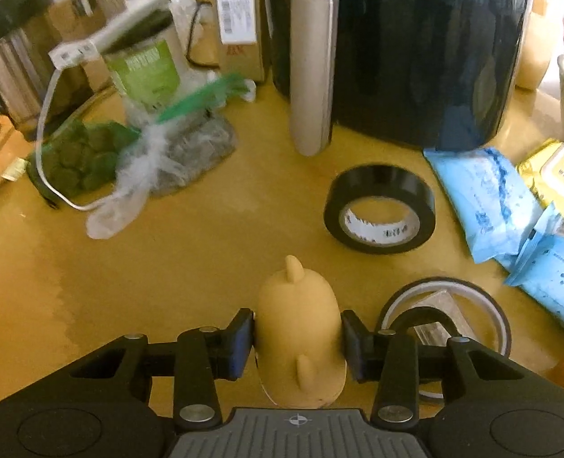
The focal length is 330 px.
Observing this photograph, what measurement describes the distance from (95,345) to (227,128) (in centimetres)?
24.6

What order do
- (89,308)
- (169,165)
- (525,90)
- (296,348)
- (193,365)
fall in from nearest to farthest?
1. (193,365)
2. (296,348)
3. (89,308)
4. (169,165)
5. (525,90)

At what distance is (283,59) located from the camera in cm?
31.7

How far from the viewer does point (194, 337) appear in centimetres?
9.3

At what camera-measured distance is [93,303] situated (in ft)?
0.82

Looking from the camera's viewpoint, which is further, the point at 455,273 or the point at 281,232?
the point at 281,232

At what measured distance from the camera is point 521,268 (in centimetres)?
19.7

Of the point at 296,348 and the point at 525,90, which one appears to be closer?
the point at 296,348

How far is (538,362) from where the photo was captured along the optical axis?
0.562ft

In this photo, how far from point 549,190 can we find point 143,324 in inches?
13.93

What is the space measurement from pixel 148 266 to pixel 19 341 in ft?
0.52

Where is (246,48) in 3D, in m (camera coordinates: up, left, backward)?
(0.211, 0.043, -0.355)

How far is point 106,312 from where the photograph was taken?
0.794ft

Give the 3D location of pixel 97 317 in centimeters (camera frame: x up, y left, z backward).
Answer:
(-7.1, 15.2, -24.0)

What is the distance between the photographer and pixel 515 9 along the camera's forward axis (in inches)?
6.74

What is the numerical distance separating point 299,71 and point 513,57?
7.47 inches

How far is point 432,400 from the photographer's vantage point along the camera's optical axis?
159 millimetres

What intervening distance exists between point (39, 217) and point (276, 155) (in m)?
0.29

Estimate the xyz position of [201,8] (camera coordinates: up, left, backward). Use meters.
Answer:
(0.429, 0.162, -0.544)

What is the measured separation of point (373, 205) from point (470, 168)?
0.10m

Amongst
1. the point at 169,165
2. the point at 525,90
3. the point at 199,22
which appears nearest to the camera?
the point at 169,165

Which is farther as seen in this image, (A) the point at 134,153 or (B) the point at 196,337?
(A) the point at 134,153

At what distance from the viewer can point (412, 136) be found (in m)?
0.29
